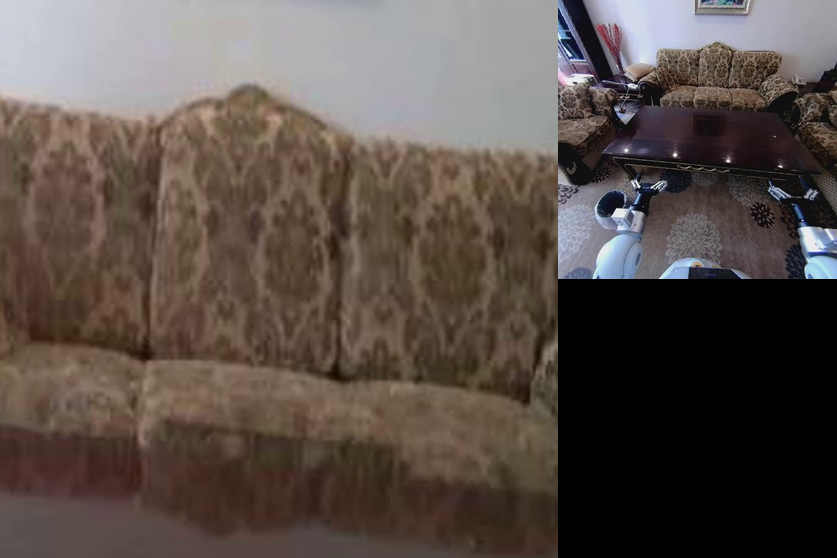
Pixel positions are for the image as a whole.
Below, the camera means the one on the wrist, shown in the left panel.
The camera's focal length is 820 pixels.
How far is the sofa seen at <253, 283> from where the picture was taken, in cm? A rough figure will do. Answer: 237 centimetres or so.
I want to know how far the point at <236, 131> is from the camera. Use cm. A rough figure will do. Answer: I'd say 242 centimetres.
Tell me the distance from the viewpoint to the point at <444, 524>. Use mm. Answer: Maybe 1312 millimetres.
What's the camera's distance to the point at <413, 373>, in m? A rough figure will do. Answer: Close to 2.41 metres.
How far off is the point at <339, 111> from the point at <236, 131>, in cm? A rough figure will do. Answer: Close to 44 centimetres.
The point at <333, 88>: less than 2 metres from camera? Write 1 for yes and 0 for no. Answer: 0
